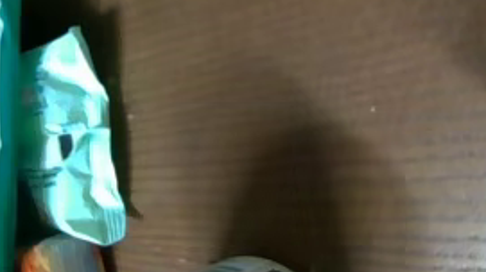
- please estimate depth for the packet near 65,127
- 22.1 cm
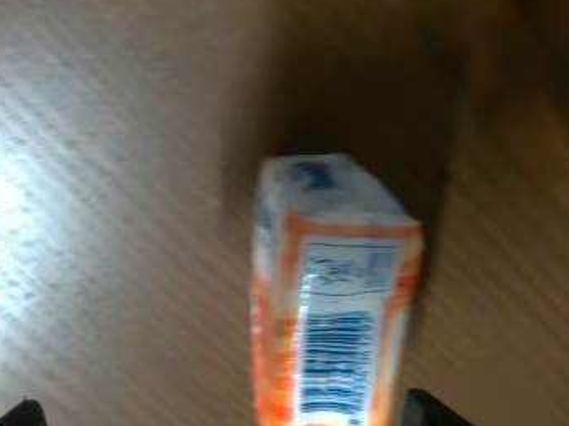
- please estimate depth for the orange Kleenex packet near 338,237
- 10.0 cm
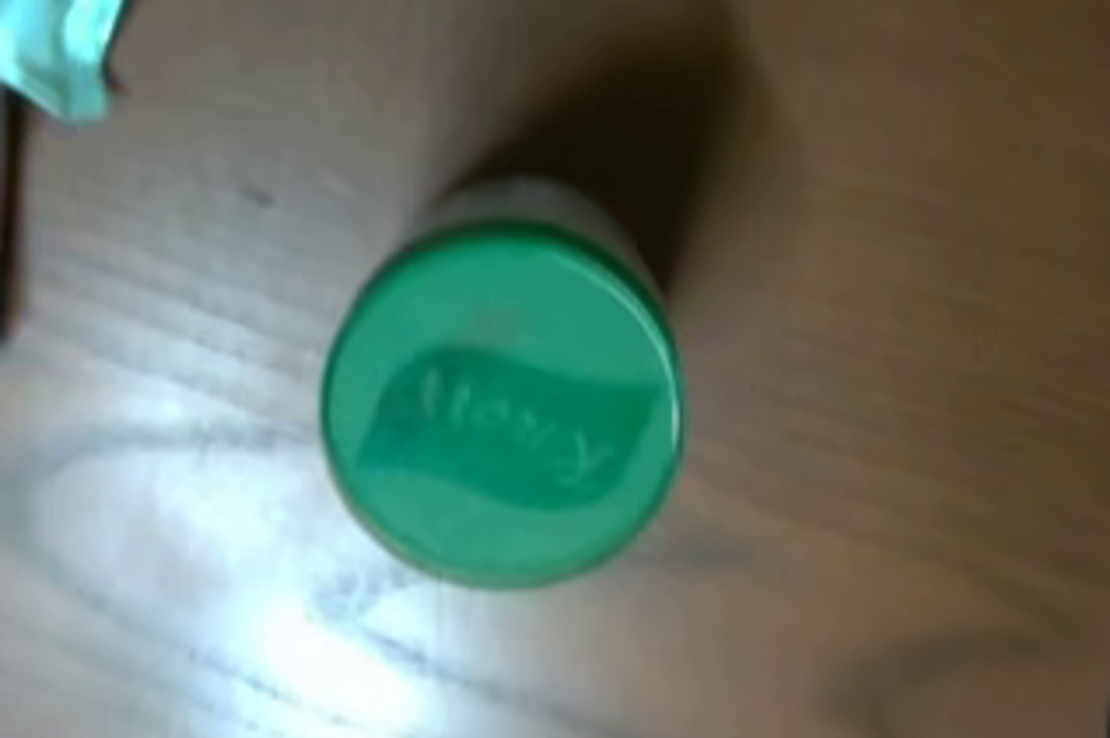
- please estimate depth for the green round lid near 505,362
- 19.3 cm
